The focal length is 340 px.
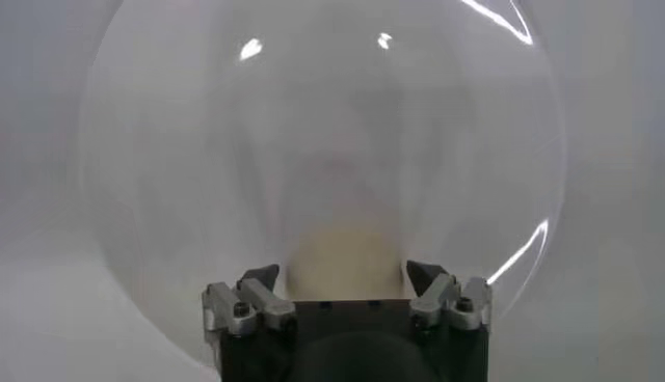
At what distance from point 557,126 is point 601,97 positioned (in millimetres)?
57

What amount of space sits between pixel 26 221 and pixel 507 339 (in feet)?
1.158

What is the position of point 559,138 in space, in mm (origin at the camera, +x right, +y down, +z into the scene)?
(155, -40, 234)

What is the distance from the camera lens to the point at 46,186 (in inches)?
9.27

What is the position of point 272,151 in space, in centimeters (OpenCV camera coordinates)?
(-4.3, -3.2, 23.9)

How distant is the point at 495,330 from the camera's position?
0.251m

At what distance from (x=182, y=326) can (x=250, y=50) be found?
19.5 cm

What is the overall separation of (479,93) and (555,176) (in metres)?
0.078

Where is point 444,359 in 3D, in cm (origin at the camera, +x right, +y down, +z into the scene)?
(4.2, 6.3, 13.2)

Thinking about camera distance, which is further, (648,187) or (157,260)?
(648,187)

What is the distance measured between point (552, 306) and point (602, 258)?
0.171ft

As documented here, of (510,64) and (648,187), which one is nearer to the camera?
(510,64)

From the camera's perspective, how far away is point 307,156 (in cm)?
24.0

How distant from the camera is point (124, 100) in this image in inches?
8.64

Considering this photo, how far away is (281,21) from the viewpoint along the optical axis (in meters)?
0.235

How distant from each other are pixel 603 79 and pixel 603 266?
14.0cm

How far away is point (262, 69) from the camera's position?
0.236 meters

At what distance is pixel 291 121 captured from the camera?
23.9cm

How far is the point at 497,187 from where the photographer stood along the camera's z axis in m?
0.242

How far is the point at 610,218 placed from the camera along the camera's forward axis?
0.254m

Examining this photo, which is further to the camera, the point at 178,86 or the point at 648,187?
the point at 648,187
